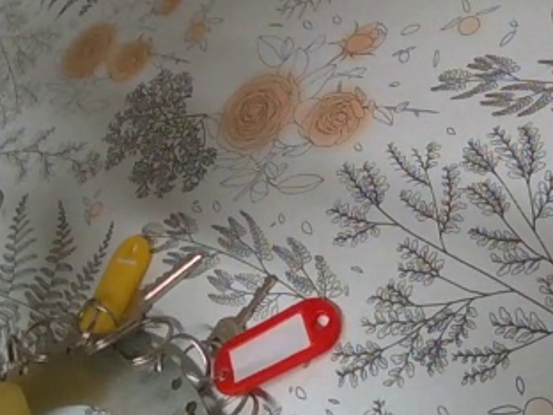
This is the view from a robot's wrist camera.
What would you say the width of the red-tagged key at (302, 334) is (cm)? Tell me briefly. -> The real width of the red-tagged key at (302, 334) is roughly 1.9 cm.
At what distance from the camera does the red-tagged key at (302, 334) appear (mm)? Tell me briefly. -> The red-tagged key at (302, 334) lies at roughly 237 mm from the camera.
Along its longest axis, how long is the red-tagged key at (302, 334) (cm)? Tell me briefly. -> The longest measurement of the red-tagged key at (302, 334) is around 5.1 cm.
